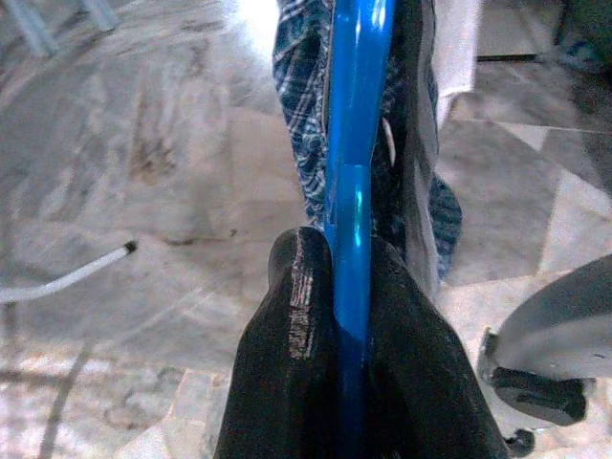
Is point 20,322 or point 189,421 the nearer one? Point 189,421
hey which is further back, point 525,90 or point 155,277 Point 525,90
Work out whether point 370,344 or point 98,375 is the more distant one. Point 98,375
Give the depth of point 84,402 relative to the camera. Around 76.4 centimeters
How far apart are point 525,90 and point 370,344 in real space, point to point? Around 131.3 centimeters
